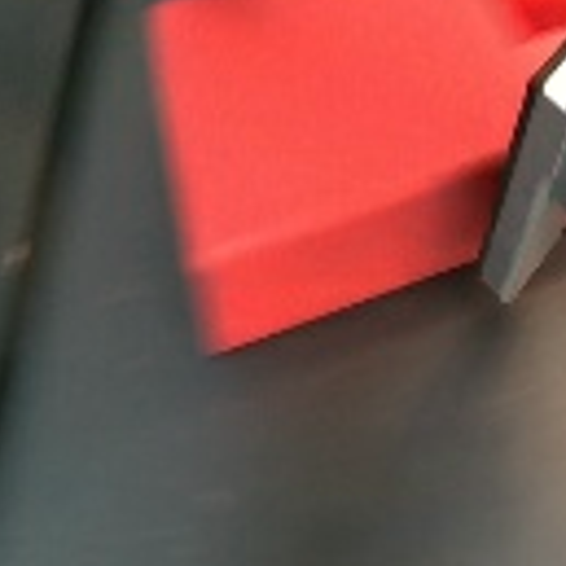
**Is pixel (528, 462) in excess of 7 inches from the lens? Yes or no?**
No.

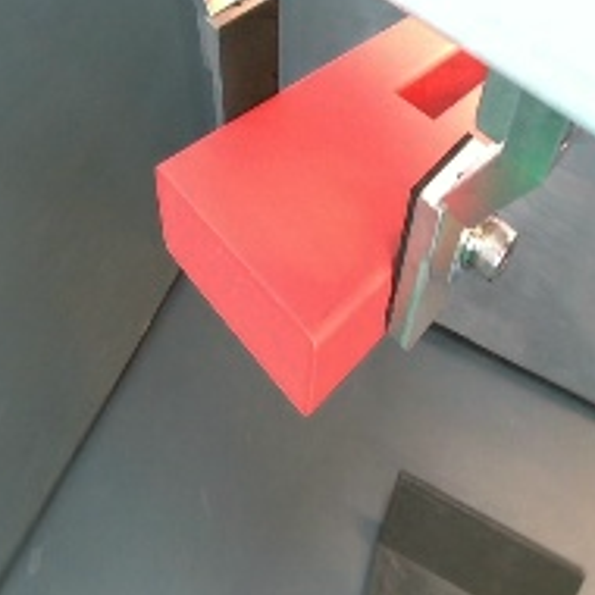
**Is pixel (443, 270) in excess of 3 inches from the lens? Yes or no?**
Yes.

